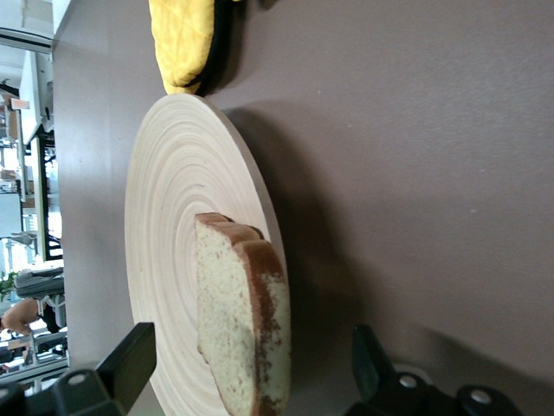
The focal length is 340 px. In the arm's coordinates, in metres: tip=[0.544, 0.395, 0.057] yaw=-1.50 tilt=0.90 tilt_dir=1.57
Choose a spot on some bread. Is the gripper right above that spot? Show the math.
Bread: pixel (243, 288)
Spot straight below the gripper: (257, 331)
Gap right in the picture ≈ -0.004 m
Gap up in the picture ≈ 0.021 m
Picture right, in the arm's axes = (cos(yaw), sin(yaw)) = (cos(-1.50), sin(-1.50)) = (0.071, -0.997)
Picture up, in the arm's axes = (-sin(yaw), cos(yaw)) = (0.997, 0.071)
Move = gap right × picture right + gap up × picture up = -0.004 × (0.071, -0.997) + 0.021 × (0.997, 0.071) = (0.021, 0.005) m
New position = tip + move = (0.544, 0.395) + (0.021, 0.005) = (0.565, 0.400) m
Length of the move = √(0.021² + 0.005²) = 0.022 m
Lined up (within 0.02 m)? 0.022 ≥ 0.02, so no
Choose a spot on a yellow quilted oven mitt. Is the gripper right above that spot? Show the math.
Yellow quilted oven mitt: pixel (183, 23)
Spot straight below the gripper: (257, 331)
Gap right in the picture ≈ -0.125 m
Gap up in the picture ≈ 0.201 m
Picture right, in the arm's axes = (cos(yaw), sin(yaw)) = (cos(-1.50), sin(-1.50)) = (0.071, -0.997)
Picture up, in the arm's axes = (-sin(yaw), cos(yaw)) = (0.997, 0.071)
Move = gap right × picture right + gap up × picture up = -0.125 × (0.071, -0.997) + 0.201 × (0.997, 0.071) = (0.192, 0.139) m
New position = tip + move = (0.544, 0.395) + (0.192, 0.139) = (0.736, 0.534) m
Length of the move = √(0.192² + 0.139²) = 0.237 m
Lined up (within 0.02 m)? 0.237 ≥ 0.02, so no
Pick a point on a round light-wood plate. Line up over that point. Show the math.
Round light-wood plate: pixel (193, 165)
Spot straight below the gripper: (257, 331)
Gap right in the picture ≈ -0.145 m
Gap up in the picture ≈ 0.091 m
Picture right, in the arm's axes = (cos(yaw), sin(yaw)) = (cos(-1.50), sin(-1.50)) = (0.071, -0.997)
Picture up, in the arm's axes = (-sin(yaw), cos(yaw)) = (0.997, 0.071)
Move = gap right × picture right + gap up × picture up = -0.145 × (0.071, -0.997) + 0.091 × (0.997, 0.071) = (0.080, 0.151) m
New position = tip + move = (0.544, 0.395) + (0.080, 0.151) = (0.624, 0.546) m
Length of the move = √(0.080² + 0.151²) = 0.171 m
Lined up before the move (within 0.02 m)? 0.171 ≥ 0.02, so no
